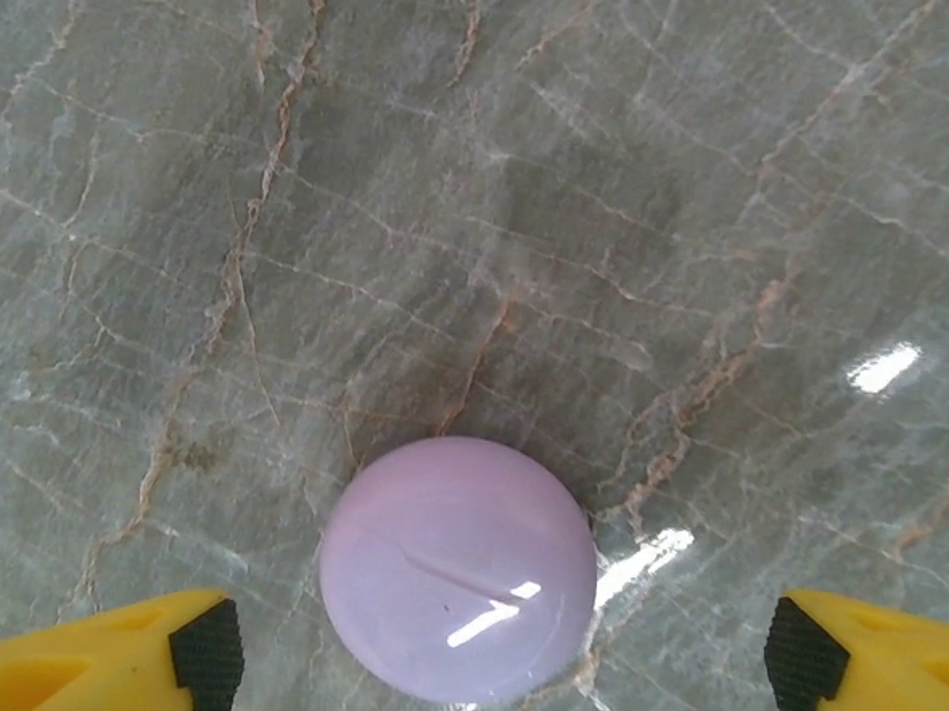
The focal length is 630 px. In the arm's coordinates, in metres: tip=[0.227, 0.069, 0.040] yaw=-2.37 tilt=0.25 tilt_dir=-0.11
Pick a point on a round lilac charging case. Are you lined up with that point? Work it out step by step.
Round lilac charging case: at (459, 567)
Where the gripper would land: (511, 584)
Error right in the image ≈ -0.009 m
Error up in the image ≈ 0.003 m
Image right, in the arm's axes = (cos(yaw), sin(yaw)) = (cos(-2.37), sin(-2.37)) = (-0.717, -0.697)
Image up, in the arm's axes = (-sin(yaw), cos(yaw)) = (0.697, -0.717)
Move = error right × image right + error up × image up = -0.009 × (-0.717, -0.697) + 0.003 × (0.697, -0.717) = (0.009, 0.004) m
Target = tip + move = (0.227, 0.069) + (0.009, 0.004) = (0.236, 0.073) m
Distance to move = √(0.009² + 0.004²) = 0.010 m
Lined up (within 0.02 m)? 0.010 < 0.02, so yes
